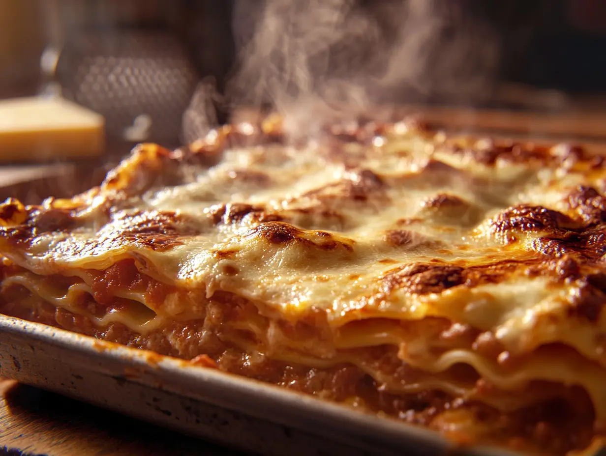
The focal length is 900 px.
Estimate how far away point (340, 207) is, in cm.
41.3
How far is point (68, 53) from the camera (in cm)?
70.9
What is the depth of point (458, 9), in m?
0.989
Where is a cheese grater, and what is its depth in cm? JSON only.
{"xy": [129, 81], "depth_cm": 71.0}
